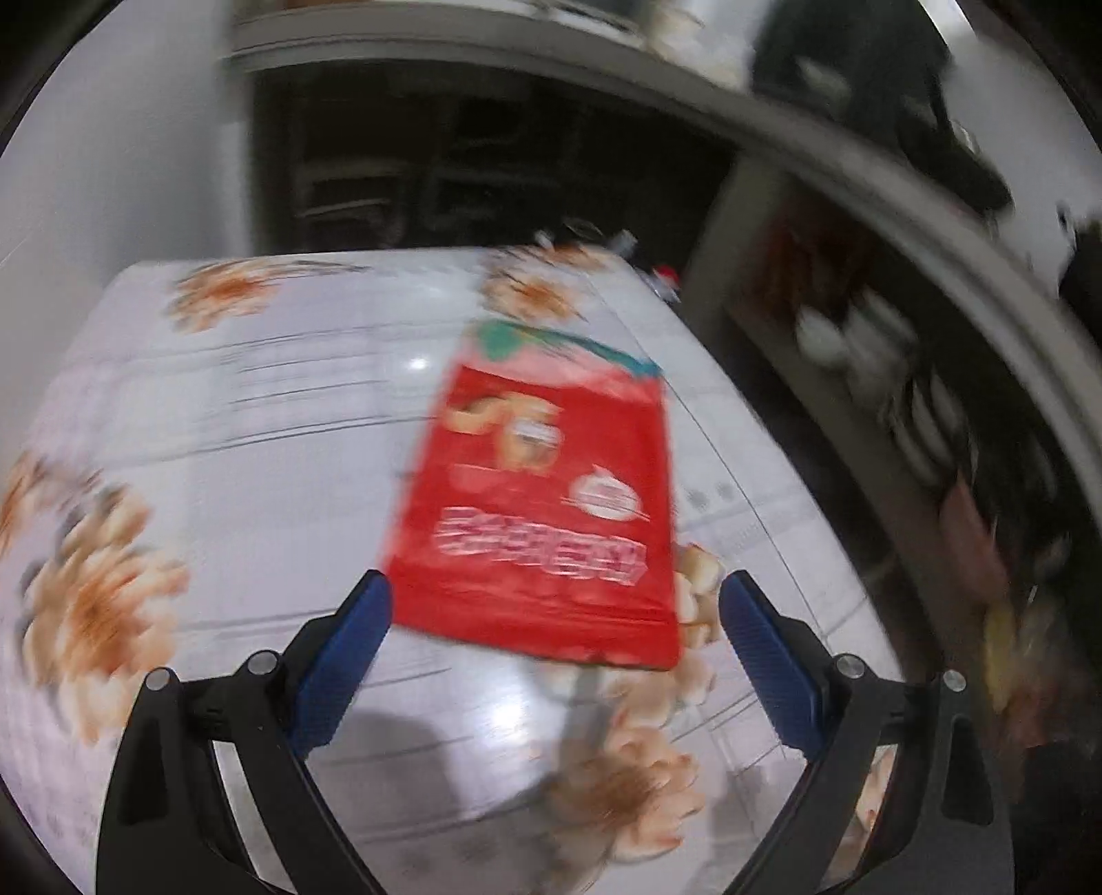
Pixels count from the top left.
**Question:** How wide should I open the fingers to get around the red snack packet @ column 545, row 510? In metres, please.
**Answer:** Probably around 0.144 metres.

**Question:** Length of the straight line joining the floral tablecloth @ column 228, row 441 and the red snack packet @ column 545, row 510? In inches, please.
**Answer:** Approximately 7.4 inches.

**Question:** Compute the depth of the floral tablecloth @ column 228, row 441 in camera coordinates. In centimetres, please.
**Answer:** Roughly 19.3 centimetres from the viewpoint.

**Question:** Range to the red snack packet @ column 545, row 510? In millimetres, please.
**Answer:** About 216 millimetres from the camera.

